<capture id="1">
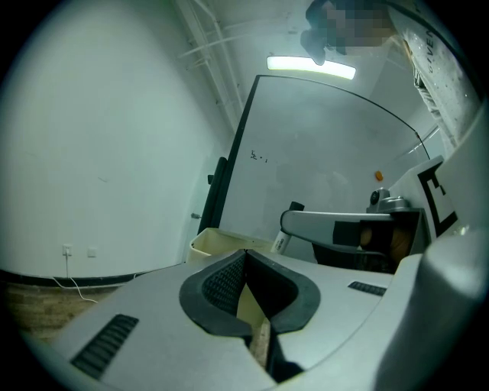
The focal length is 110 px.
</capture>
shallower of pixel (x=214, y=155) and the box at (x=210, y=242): box at (x=210, y=242)
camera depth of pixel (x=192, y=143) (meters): 1.75
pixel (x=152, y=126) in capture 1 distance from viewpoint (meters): 1.01
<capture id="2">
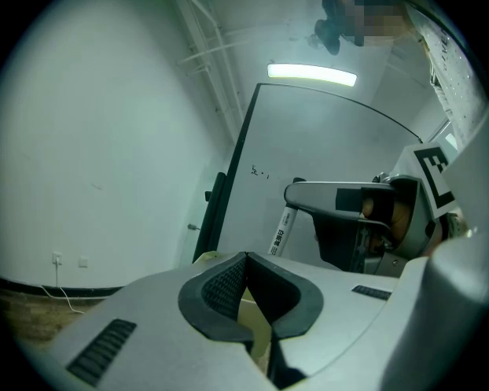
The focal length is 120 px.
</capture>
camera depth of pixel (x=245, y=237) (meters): 0.22
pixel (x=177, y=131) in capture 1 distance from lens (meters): 1.40
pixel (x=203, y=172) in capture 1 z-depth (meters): 2.14
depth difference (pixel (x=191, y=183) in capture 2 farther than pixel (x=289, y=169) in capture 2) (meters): 1.65
